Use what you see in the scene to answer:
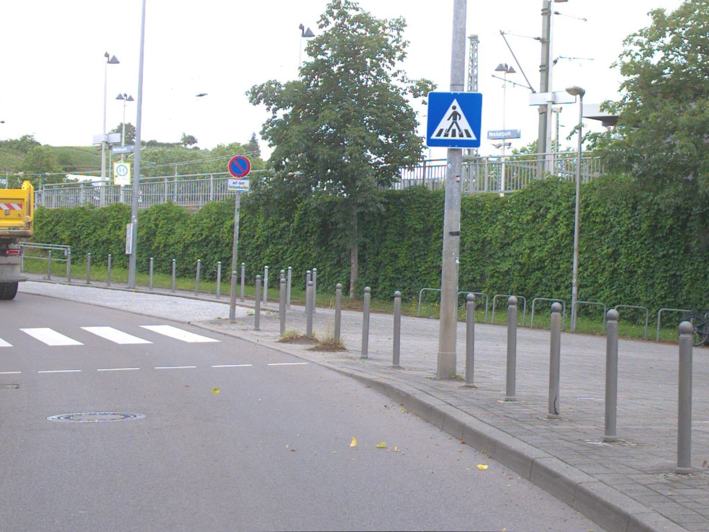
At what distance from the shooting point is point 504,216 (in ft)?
143

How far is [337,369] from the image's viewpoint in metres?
18.1

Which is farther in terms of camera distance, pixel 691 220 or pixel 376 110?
pixel 376 110

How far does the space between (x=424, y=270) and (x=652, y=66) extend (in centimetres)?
1158

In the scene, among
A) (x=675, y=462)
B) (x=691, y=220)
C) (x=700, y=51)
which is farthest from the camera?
(x=691, y=220)

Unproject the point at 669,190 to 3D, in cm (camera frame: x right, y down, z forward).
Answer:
(784, -186, 3761)

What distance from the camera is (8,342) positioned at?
22.8 metres

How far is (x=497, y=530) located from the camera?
8.25m

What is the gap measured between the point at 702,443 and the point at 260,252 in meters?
39.8

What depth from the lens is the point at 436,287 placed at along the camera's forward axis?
4519 centimetres

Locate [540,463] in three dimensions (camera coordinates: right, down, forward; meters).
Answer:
(1.20, 1.26, 9.78)

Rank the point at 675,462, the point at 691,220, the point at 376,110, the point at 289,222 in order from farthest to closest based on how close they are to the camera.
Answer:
the point at 289,222 → the point at 376,110 → the point at 691,220 → the point at 675,462

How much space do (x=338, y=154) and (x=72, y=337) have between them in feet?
65.3

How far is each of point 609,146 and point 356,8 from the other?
31.0ft

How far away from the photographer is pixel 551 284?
42.5 m

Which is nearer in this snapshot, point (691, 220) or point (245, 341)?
point (245, 341)

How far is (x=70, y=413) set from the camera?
45.1 feet

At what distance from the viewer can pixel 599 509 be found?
841 centimetres

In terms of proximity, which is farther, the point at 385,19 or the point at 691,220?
the point at 385,19

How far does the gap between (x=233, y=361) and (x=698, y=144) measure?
1789cm

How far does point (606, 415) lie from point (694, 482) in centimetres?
377

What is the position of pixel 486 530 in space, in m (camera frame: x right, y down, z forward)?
(0.72, 1.43, 8.31)

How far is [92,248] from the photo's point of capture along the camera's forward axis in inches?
2205
